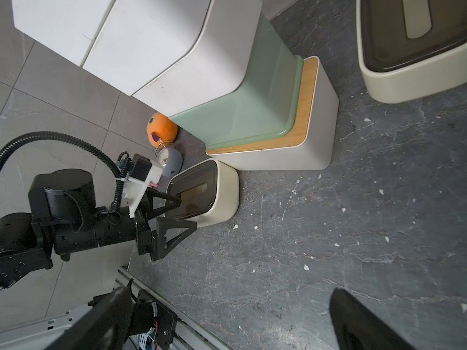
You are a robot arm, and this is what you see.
[INFO] Camera frame vertical offset sign from the gripper axis for the recessed brown slotted lid seen at x=461, y=16: Up.
[INFO] the recessed brown slotted lid seen at x=461, y=16 left/right of gripper: Right.
[INFO] jaw tips to the recessed brown slotted lid seen at x=461, y=16 forward along the approach axis: 19 centimeters.
